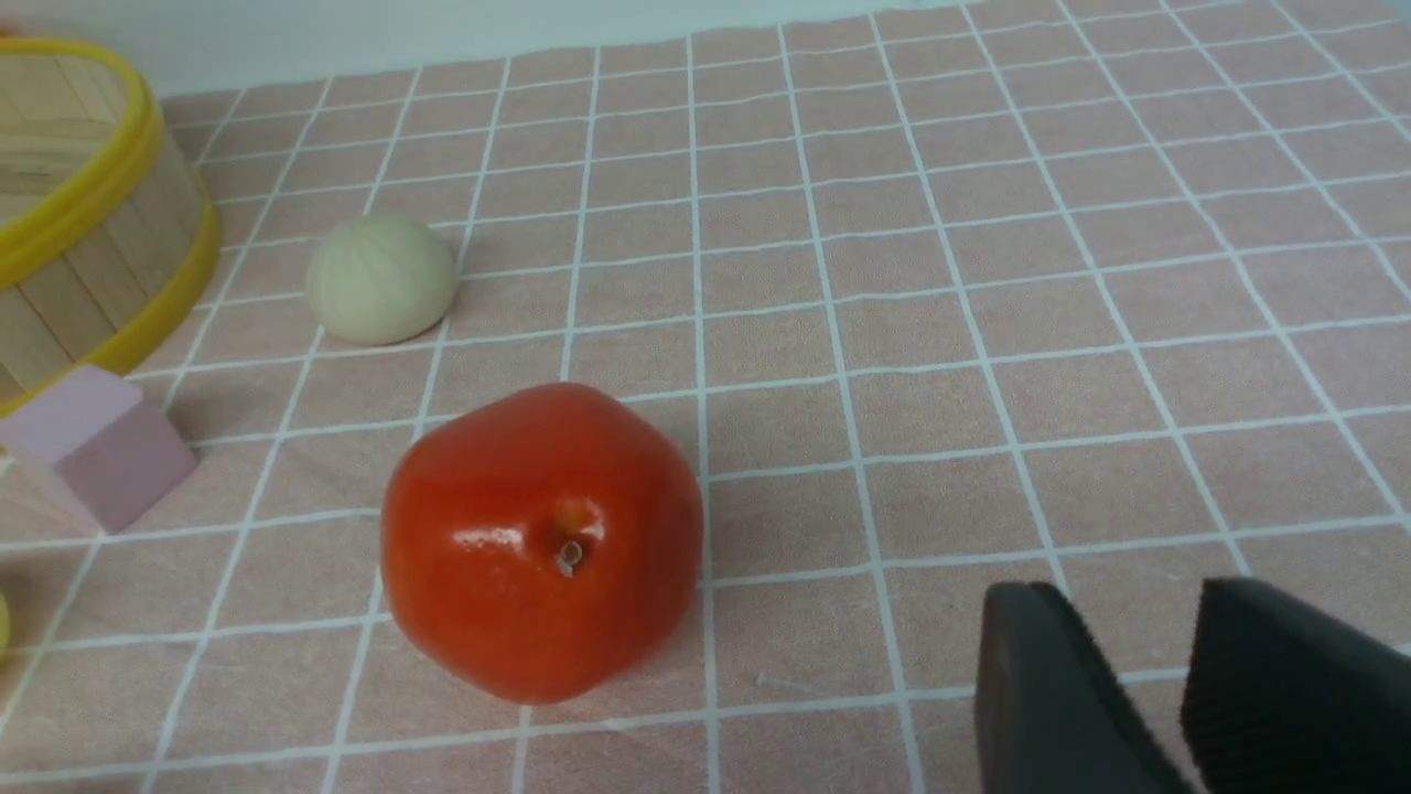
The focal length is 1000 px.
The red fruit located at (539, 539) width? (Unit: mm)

78 mm

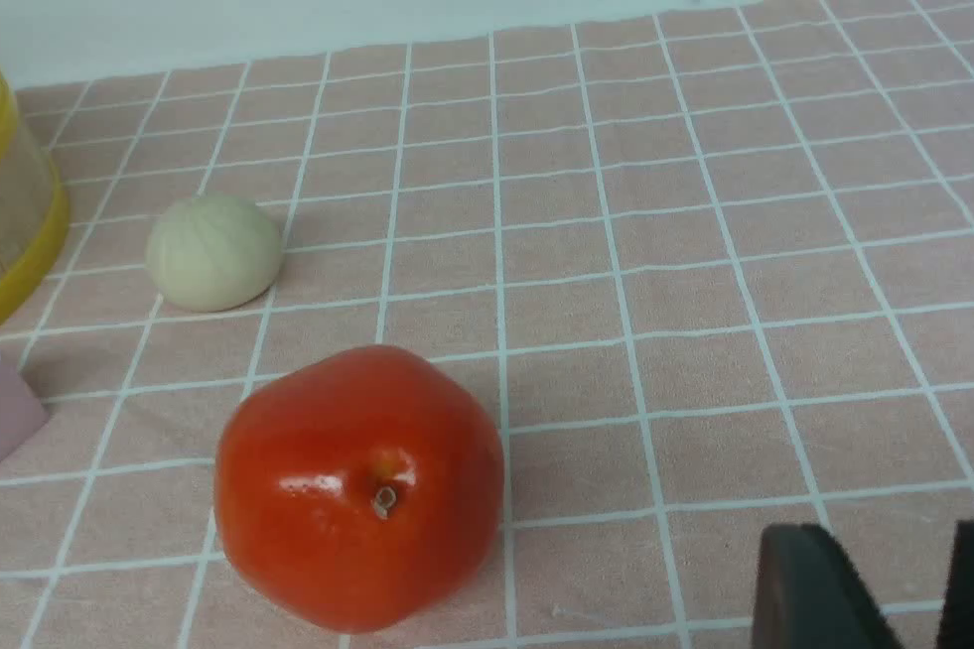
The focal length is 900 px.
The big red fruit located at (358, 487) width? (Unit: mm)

78 mm

